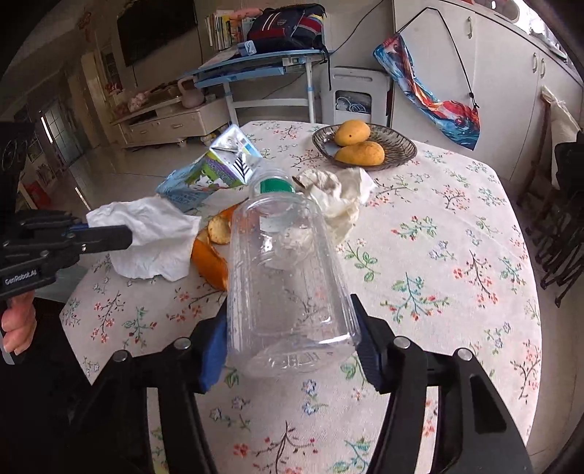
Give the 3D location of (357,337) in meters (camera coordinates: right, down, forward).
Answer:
(0.027, 0.039, 0.084)

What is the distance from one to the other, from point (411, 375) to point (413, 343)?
17 millimetres

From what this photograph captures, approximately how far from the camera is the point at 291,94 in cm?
120.4

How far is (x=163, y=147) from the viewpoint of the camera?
1644 mm

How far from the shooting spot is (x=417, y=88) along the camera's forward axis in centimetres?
72.3

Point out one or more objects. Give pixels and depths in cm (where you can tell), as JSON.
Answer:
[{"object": "clear plastic bottle", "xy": [287, 288]}, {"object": "crumpled tissue", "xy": [343, 197], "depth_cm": 18.1}, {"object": "blue-green carton", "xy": [215, 171], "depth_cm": 16.5}, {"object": "glass dish", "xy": [401, 152]}, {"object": "bag", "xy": [153, 240]}, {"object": "table", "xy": [437, 255], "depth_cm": 17.3}]

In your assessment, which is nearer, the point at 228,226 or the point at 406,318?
the point at 406,318

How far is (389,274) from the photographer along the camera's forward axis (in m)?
0.169

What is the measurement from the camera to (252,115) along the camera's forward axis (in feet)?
4.798

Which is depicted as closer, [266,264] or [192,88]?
[266,264]

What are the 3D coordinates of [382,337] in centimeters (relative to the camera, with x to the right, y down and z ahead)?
(3.6, 3.6, 7.8)

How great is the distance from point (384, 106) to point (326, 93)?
30.9cm

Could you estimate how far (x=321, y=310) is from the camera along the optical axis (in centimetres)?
9.1

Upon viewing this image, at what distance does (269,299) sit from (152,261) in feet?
0.441

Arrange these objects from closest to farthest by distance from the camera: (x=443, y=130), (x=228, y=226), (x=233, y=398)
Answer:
(x=233, y=398), (x=228, y=226), (x=443, y=130)

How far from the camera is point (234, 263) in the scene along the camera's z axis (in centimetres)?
11.1

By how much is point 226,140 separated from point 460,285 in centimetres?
23.4

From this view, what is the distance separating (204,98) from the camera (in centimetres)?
123.8
